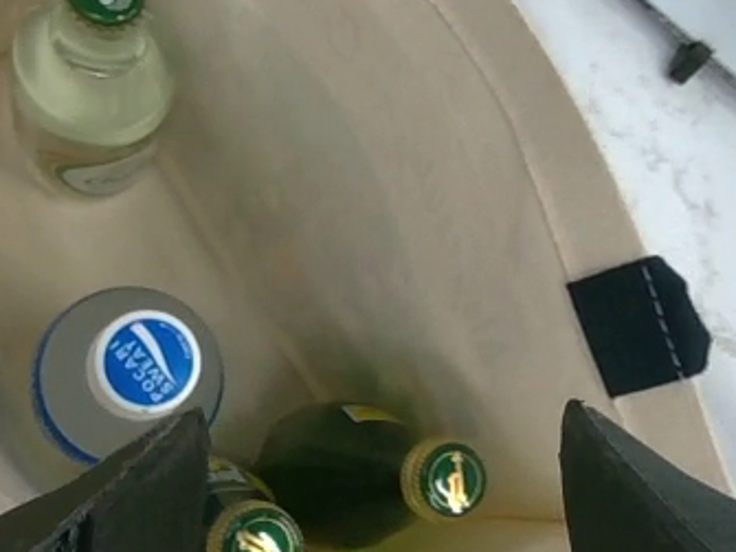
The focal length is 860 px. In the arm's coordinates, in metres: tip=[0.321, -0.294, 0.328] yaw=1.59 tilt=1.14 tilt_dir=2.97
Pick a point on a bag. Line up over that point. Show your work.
Bag: pixel (381, 194)
Spot straight below the gripper: (157, 489)
Gap right in the image ≈ 0.058 m
Gap up in the image ≈ 0.106 m
Image right, in the arm's axes = (cos(yaw), sin(yaw)) = (cos(1.59), sin(1.59)) = (-0.019, 1.000)
Image up, in the arm's axes = (-sin(yaw), cos(yaw)) = (-1.000, -0.019)
Move = gap right * image right + gap up * image up = 0.058 * (-0.019, 1.000) + 0.106 * (-1.000, -0.019) = (-0.107, 0.056) m
New position = tip + move = (0.321, -0.294) + (-0.107, 0.056) = (0.214, -0.238) m
Length of the move = sqrt((-0.107)^2 + 0.056^2) = 0.121 m
Lined up to begin with (within 0.02 m)? 0.121 >= 0.02, so no
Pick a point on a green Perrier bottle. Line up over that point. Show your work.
Green Perrier bottle: pixel (253, 539)
Spot straight below the gripper: (157, 489)
Gap right in the image ≈ 0.007 m
Gap up in the image ≈ -0.021 m
Image right, in the arm's axes = (cos(yaw), sin(yaw)) = (cos(1.59), sin(1.59)) = (-0.019, 1.000)
Image up, in the arm's axes = (-sin(yaw), cos(yaw)) = (-1.000, -0.019)
Move = gap right * image right + gap up * image up = 0.007 * (-0.019, 1.000) + (-0.021) * (-1.000, -0.019) = (0.021, 0.007) m
New position = tip + move = (0.321, -0.294) + (0.021, 0.007) = (0.342, -0.287) m
Length of the move = sqrt(0.021^2 + 0.007^2) = 0.022 m
Lined up to begin with (within 0.02 m)? 0.022 >= 0.02, so no
